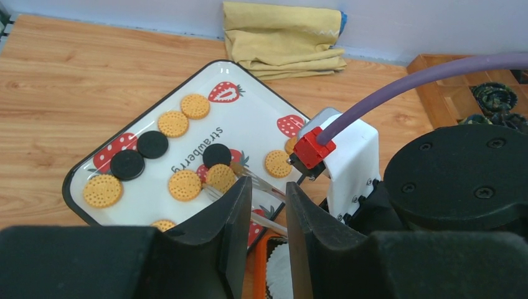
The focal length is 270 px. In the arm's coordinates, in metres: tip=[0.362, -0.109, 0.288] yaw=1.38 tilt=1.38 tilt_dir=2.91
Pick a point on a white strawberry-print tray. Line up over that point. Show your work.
White strawberry-print tray: pixel (251, 121)
Spot straight below the gripper: (227, 253)
Offset right in the image: about 0.021 m
Offset up in the image: about 0.223 m
Image right, in the arm's axes = (cos(yaw), sin(yaw)) = (cos(1.38), sin(1.38)) = (0.190, 0.982)
Image up, in the arm's axes = (-sin(yaw), cos(yaw)) = (-0.982, 0.190)
Move = offset right * image right + offset up * image up = 0.021 * (0.190, 0.982) + 0.223 * (-0.982, 0.190) = (-0.215, 0.063) m
New position = tip + move = (0.362, -0.109) + (-0.215, 0.063) = (0.147, -0.046) m
Distance to move = sqrt((-0.215)^2 + 0.063^2) = 0.224 m
Already lined up (within 0.02 m)? 0.224 >= 0.02, so no
